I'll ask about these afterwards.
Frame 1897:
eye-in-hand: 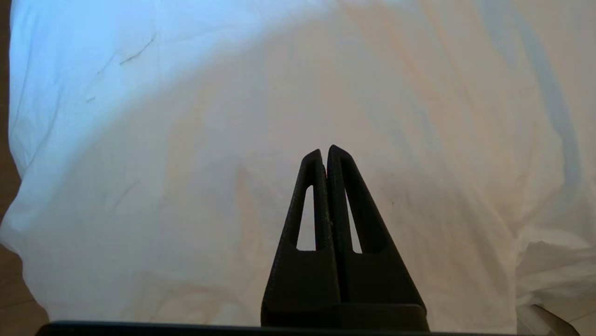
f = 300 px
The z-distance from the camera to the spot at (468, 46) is 0.243 m.
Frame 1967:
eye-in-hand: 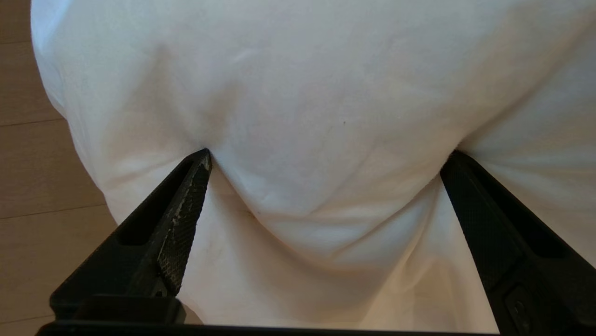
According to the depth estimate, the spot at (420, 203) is 0.131 m from the camera.
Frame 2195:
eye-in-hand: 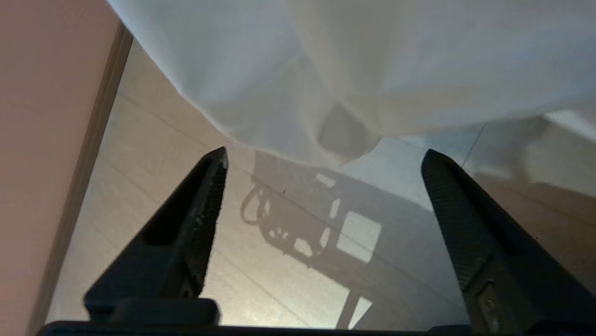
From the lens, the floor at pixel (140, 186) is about 0.870 m away.
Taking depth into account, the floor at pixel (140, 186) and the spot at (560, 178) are 0.941 m apart.
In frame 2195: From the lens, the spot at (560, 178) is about 0.431 m away.
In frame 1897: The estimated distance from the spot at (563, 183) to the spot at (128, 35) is 0.343 m.
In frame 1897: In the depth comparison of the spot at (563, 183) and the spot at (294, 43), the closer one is the spot at (294, 43).
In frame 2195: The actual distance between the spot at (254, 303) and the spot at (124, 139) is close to 0.613 m.
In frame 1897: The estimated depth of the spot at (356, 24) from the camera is 0.212 m.
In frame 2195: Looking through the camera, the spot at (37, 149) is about 0.862 m away.
